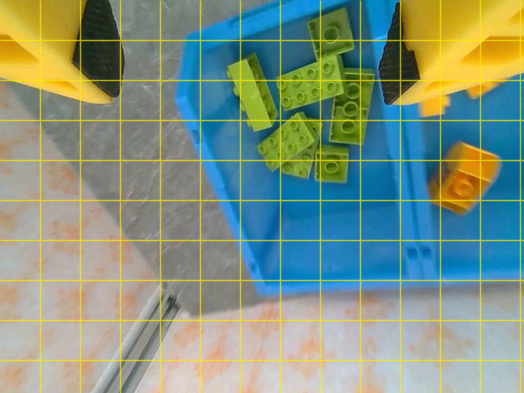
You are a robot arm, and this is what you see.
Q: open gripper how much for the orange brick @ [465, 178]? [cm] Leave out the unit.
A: 4.6
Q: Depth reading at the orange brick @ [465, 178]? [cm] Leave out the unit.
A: 32.1
